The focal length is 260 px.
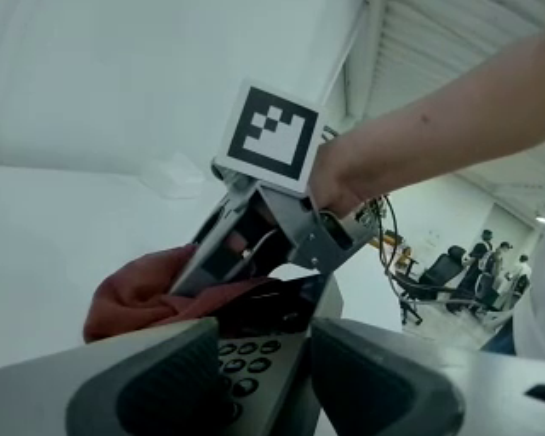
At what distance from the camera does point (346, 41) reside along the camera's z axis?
1.879m

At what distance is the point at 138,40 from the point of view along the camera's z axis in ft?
1.354

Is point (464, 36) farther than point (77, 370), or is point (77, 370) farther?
point (464, 36)

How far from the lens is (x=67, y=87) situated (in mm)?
341

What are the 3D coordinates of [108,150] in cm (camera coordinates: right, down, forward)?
(-36.4, -14.6, 49.5)

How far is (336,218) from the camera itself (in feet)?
0.705

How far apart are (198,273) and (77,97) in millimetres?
441

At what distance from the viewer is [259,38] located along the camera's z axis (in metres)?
0.784

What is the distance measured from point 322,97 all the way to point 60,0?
2.033 m

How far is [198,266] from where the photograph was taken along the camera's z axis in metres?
0.182

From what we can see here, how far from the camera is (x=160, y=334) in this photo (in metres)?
0.076

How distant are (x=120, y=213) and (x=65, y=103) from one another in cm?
24.2

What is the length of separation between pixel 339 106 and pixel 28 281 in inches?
191.50

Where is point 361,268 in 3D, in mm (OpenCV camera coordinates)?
(218, 124, 613)

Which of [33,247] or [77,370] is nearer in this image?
[77,370]

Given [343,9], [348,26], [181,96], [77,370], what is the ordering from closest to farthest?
[77,370] < [181,96] < [343,9] < [348,26]

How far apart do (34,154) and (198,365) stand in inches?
19.76

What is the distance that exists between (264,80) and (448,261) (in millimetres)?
2785

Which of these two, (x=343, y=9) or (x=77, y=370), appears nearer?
(x=77, y=370)

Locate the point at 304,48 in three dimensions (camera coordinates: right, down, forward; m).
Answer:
(0.176, -0.890, 1.190)

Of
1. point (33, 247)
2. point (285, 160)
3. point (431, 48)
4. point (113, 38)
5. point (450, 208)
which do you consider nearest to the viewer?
point (285, 160)

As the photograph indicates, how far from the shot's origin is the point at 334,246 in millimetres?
210

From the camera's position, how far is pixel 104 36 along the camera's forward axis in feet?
1.139
